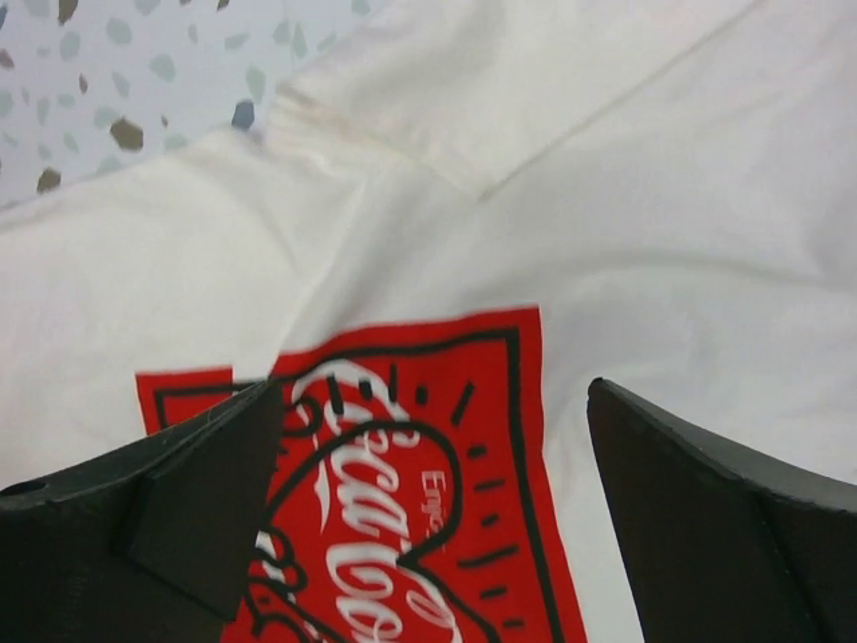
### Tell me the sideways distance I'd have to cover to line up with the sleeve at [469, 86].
right 0.6 in

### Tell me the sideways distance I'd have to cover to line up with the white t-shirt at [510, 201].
right 1.3 in

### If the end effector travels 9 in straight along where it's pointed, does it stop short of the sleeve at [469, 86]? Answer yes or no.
no

